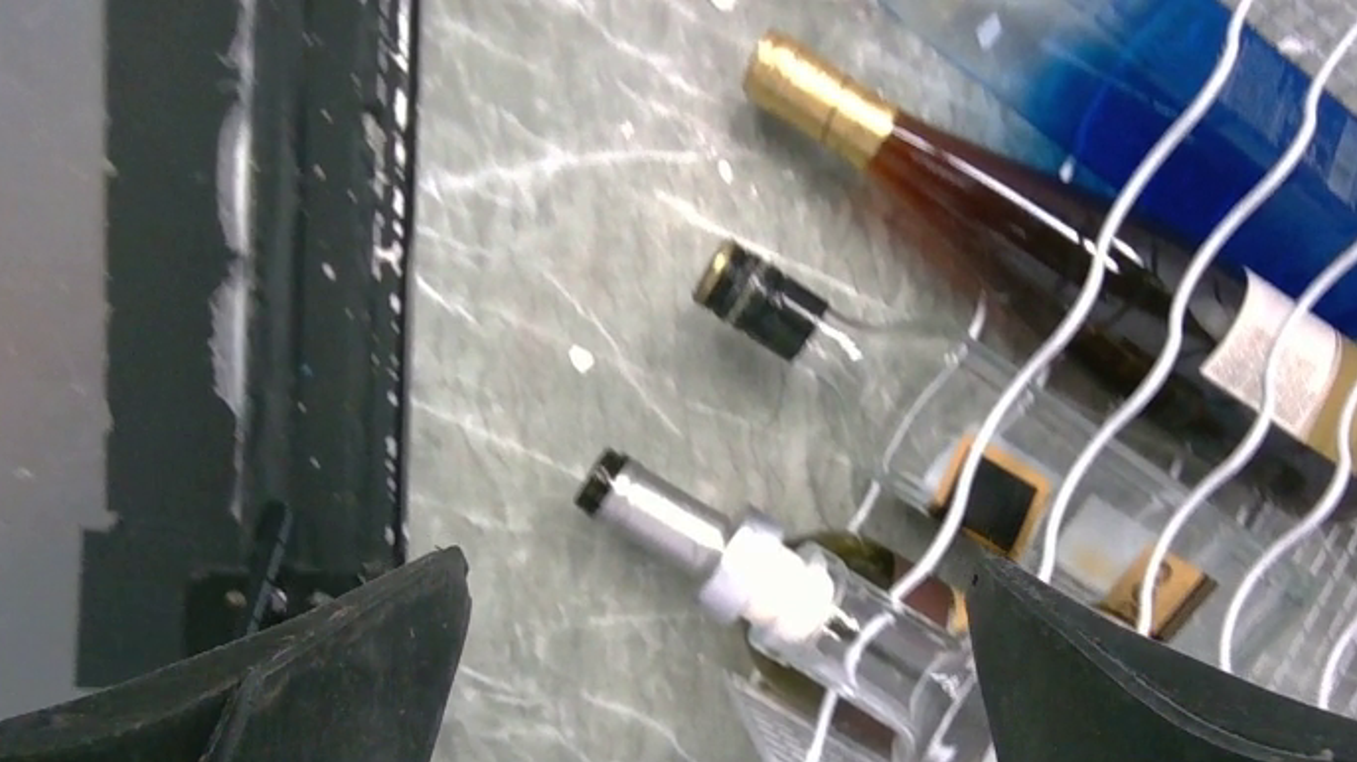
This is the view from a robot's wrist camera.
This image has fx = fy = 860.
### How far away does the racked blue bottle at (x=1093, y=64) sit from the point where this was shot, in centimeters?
35.4 cm

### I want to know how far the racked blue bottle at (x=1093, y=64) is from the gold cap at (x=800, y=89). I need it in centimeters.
12.3 cm

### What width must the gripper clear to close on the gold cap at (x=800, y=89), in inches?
1.1 in

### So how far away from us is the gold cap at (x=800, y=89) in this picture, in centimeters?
34.9 cm

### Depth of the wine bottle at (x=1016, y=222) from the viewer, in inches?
13.7 in

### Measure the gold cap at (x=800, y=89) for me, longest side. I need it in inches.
2.5 in

